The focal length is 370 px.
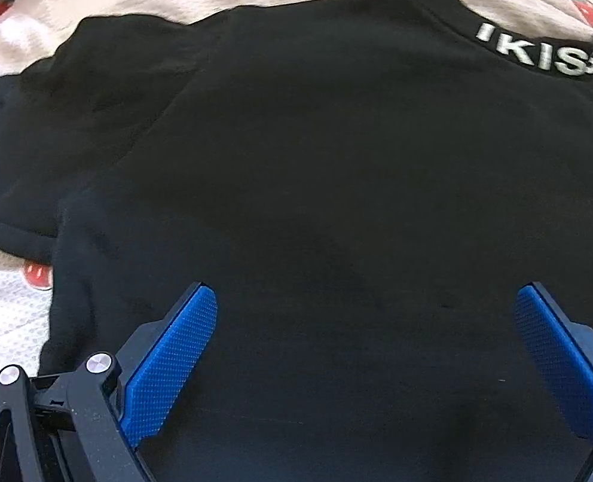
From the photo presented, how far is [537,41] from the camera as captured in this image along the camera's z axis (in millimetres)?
163

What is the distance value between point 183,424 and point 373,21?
0.689ft

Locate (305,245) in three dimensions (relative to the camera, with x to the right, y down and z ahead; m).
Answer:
(0.003, 0.002, 0.137)

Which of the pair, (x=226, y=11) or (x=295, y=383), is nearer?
(x=295, y=383)

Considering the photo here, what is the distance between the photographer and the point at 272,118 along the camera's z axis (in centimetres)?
15.4

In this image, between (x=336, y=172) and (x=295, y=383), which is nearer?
(x=295, y=383)

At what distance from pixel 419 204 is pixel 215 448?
119 mm

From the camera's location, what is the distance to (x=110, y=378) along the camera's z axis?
0.075 m

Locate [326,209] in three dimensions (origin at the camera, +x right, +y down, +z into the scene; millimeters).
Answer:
(12, -12, 141)

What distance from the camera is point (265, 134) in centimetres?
15.2

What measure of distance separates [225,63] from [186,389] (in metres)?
0.149

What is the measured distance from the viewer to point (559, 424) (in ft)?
0.343

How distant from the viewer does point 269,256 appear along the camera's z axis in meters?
0.137

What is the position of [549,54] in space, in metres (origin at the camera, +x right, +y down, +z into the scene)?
(0.148, -0.108, 0.159)

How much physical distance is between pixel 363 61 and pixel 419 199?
0.254ft

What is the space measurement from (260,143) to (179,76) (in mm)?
65

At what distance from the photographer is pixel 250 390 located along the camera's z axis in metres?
0.122

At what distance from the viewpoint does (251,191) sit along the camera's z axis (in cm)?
14.4

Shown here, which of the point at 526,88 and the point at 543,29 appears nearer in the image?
the point at 526,88

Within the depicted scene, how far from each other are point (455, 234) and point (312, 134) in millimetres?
71

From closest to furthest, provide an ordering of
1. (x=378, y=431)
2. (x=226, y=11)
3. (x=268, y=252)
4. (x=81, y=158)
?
(x=378, y=431), (x=268, y=252), (x=81, y=158), (x=226, y=11)

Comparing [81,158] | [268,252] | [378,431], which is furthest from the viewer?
[81,158]

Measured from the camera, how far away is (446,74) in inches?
6.28
